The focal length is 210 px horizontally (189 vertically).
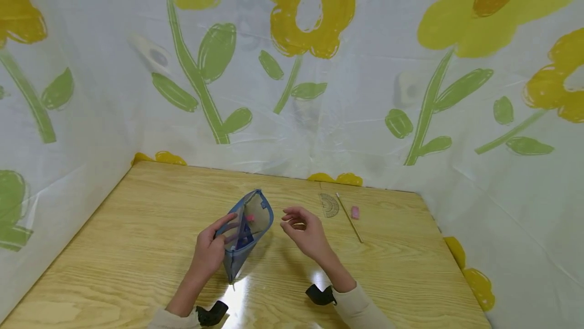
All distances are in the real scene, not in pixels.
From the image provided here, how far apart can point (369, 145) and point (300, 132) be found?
0.220 m

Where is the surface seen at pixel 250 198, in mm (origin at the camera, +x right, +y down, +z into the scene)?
(-121, 109, 598)

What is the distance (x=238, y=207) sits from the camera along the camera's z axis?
508mm

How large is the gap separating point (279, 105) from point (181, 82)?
243 millimetres

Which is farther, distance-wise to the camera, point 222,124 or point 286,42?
point 222,124

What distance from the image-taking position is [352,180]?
0.760 meters

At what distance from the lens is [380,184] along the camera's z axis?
0.774 metres

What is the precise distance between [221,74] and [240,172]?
35.5 cm

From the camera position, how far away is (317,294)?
43.3 cm

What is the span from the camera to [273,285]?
0.492 m

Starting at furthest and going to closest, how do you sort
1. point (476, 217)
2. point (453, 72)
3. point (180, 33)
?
point (476, 217)
point (453, 72)
point (180, 33)

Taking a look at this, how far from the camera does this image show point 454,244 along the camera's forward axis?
0.618 m

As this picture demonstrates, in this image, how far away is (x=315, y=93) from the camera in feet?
1.727

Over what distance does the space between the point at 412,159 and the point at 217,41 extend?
2.164 ft

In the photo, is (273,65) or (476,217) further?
(476,217)

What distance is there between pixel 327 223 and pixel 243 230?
24.4cm

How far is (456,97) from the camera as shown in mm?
562

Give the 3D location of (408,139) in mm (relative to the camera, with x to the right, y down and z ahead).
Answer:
(345, -82, 644)

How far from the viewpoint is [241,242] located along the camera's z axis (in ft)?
1.739

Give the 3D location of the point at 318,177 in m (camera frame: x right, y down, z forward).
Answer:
(0.085, 0.054, 0.746)

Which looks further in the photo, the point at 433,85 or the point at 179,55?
the point at 433,85

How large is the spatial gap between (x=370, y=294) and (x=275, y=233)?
0.902 feet

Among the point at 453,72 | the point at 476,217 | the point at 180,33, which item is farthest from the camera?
the point at 476,217
